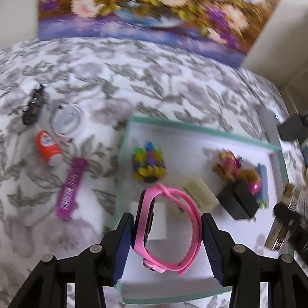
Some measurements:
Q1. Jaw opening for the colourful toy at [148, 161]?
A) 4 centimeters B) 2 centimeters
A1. A)

